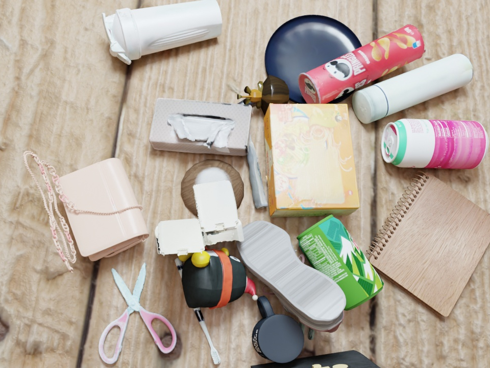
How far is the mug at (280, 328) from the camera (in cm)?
75.4
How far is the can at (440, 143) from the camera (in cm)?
85.8
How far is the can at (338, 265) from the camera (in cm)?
78.8
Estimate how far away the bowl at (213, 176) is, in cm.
84.5
